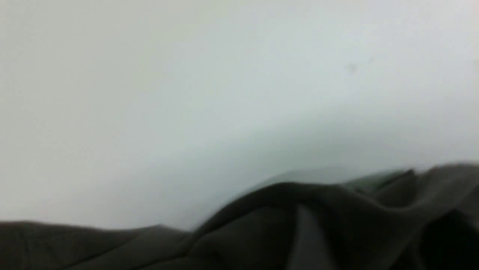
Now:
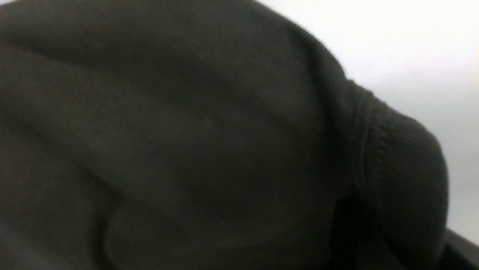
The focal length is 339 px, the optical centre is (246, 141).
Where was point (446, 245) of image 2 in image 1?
on the gripper
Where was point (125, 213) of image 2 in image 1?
out of view
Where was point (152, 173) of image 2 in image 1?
out of view
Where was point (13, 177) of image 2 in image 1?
out of view
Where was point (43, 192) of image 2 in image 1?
out of view
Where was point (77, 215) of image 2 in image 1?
out of view
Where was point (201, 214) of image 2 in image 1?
out of view
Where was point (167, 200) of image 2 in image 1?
out of view
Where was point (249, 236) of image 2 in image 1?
out of view
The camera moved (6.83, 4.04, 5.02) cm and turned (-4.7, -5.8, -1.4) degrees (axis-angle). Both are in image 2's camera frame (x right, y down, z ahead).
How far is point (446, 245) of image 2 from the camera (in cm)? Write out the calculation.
Match in image 1: it moves with the camera, so can't triangulate
Estimated depth ≈ 8.5 cm
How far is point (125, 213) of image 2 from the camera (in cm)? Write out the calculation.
Match in image 1: out of view, so can't triangulate
Estimated depth ≈ 12.9 cm
